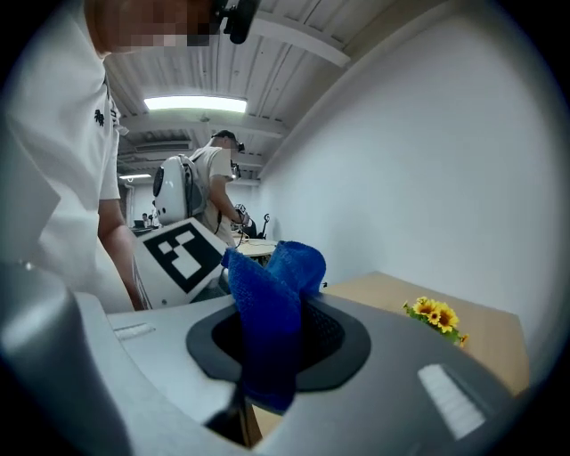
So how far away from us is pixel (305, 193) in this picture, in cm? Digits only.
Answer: 176.1
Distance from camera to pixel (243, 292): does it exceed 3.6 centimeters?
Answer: Yes
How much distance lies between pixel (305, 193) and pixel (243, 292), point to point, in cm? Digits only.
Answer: 177.2
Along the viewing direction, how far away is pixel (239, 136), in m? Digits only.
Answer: 2.488
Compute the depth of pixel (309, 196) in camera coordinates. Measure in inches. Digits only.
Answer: 65.8
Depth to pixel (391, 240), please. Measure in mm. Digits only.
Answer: 774
